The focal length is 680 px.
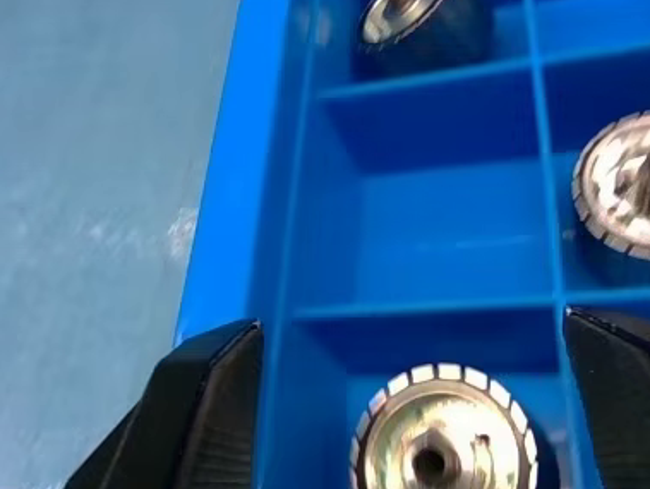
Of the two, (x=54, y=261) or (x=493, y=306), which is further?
(x=54, y=261)

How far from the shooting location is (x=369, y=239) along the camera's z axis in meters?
0.185

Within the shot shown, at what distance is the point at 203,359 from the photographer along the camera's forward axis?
0.085 m

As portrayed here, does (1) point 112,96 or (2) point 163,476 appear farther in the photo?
(1) point 112,96

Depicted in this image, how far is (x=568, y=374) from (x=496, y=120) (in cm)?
6.9

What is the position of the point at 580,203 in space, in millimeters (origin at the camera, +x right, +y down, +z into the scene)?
(57, -9, 148)

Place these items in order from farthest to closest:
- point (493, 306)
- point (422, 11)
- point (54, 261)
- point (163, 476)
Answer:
1. point (54, 261)
2. point (422, 11)
3. point (493, 306)
4. point (163, 476)

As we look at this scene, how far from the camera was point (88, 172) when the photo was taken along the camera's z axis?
245 mm

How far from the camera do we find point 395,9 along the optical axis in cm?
18.7

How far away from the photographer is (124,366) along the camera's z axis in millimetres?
200

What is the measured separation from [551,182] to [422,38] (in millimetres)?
56

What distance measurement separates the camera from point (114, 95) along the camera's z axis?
10.23 inches

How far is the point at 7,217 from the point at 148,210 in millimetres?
60

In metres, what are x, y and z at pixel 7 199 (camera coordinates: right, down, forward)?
(-0.116, -0.016, 0.252)

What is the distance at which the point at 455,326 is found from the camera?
14.1 cm

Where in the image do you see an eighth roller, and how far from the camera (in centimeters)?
[445, 470], 13.0 centimeters

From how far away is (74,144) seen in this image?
25.4 cm

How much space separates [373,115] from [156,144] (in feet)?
0.323
